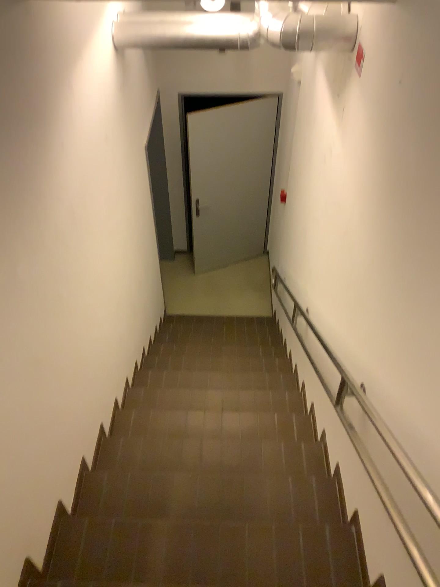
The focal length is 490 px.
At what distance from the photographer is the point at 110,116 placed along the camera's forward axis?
276 centimetres

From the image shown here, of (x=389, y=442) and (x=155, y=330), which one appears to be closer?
(x=389, y=442)

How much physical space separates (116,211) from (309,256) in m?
1.23

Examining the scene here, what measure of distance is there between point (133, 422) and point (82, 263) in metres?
1.16

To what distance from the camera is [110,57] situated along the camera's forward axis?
274cm

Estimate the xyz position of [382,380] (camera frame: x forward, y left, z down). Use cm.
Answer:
(160, -54, 31)

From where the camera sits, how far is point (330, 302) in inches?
97.1

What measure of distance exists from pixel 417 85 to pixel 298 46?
908mm

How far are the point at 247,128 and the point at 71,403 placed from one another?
355 centimetres

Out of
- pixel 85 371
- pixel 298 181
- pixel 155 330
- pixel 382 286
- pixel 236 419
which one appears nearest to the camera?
pixel 382 286

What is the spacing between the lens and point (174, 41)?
8.71 ft

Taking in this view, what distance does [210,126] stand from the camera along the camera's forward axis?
461 centimetres

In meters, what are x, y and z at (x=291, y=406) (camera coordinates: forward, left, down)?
(3.18, -0.47, 0.78)

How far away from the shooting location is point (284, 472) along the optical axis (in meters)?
2.30

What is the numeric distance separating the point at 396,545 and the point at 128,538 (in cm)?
98

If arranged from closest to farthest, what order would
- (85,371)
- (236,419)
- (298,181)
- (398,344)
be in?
(398,344)
(85,371)
(236,419)
(298,181)

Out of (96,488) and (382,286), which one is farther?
(96,488)

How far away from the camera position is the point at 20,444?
1.55 metres

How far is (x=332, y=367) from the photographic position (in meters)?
2.39

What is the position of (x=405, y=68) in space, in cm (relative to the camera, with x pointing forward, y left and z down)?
(144, -55, -65)

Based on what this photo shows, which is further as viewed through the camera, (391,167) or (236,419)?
(236,419)

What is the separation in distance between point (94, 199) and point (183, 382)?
1.64 meters

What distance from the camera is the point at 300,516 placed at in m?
1.99
